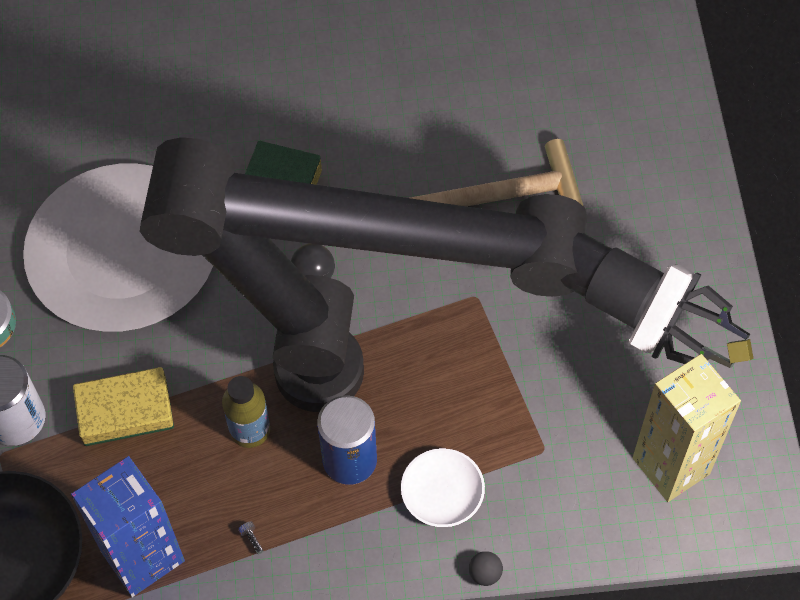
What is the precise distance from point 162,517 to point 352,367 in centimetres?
33.5

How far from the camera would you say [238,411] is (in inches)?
75.03

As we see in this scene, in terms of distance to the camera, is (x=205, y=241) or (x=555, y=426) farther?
(x=555, y=426)

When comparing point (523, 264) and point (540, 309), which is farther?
point (540, 309)

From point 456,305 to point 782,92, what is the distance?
4.437 feet

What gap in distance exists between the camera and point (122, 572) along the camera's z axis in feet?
5.986

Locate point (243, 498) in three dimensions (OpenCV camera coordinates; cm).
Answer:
(-18.8, 23.9, 195.6)

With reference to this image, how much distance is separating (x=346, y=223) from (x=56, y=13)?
0.768m

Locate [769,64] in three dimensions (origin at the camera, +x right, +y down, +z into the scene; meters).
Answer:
(0.728, -0.464, 3.205)

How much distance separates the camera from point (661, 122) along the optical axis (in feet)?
7.231

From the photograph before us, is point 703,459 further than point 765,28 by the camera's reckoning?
No

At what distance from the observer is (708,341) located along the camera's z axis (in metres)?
2.048

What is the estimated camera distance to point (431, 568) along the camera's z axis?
1913 mm

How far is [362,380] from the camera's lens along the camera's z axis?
2.022 m

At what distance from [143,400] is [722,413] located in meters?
0.698

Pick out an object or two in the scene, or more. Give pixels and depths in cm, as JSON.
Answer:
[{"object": "ball", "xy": [314, 260], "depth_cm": 204.6}, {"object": "box", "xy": [129, 525], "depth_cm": 174.0}]

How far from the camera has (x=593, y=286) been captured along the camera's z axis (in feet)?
6.167

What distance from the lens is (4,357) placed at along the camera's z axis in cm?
192.5
